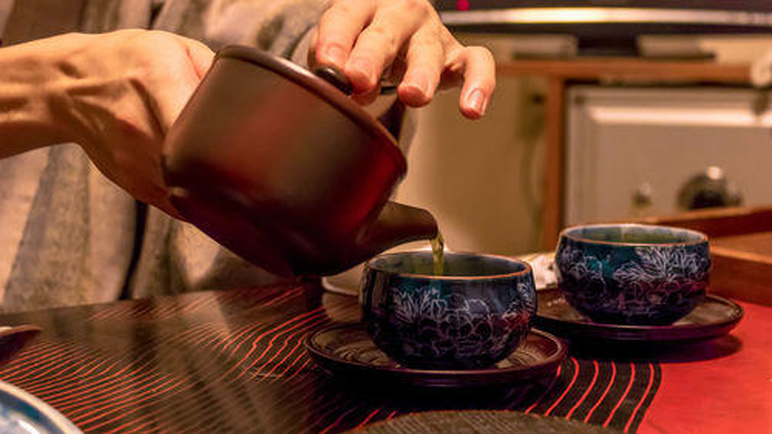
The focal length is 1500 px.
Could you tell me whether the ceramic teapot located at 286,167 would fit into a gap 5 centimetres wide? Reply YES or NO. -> NO
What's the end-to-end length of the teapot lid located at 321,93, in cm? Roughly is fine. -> 10 centimetres
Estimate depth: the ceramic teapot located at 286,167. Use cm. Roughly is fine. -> 67 centimetres
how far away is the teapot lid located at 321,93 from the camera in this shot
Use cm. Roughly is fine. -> 67 centimetres
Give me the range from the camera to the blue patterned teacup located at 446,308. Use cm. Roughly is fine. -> 76 centimetres
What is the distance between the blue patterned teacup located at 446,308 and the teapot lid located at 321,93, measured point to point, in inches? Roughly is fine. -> 6 inches
